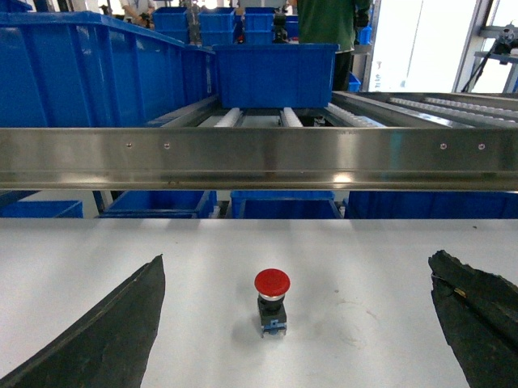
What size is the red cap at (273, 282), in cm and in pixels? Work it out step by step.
Real size ≈ 3.8 cm
Edges: (254, 282), (290, 282)
Size in pixels = 290 - 254 = 36 px
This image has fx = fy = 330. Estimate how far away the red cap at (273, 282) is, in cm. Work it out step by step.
Depth = focal length · real size / size in pixels = 330 · 3.8 / 36 = 34.8 cm
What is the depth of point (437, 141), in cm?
46.8
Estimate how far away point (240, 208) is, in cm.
118.3
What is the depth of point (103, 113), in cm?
47.9
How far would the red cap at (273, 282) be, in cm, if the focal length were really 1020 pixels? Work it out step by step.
Depth = focal length · real size / size in pixels = 1020 · 3.8 / 36 = 107.7 cm
